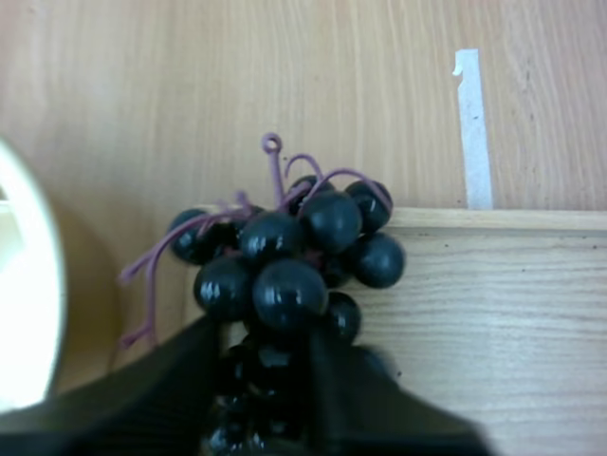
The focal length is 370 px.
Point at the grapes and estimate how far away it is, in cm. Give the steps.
Pixel: (284, 252)
Opposite edges: (238, 242), (302, 229)
Apparent size = √((302 − 238)² + (242 − 229)²) = 65 px
Actual size ≈ 2.0 cm
Distance = focal length × actual size / apparent size = 370 × 2.0 / 65 = 11.4 cm
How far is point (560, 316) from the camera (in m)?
0.16
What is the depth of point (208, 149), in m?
0.19
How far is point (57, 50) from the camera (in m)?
0.21
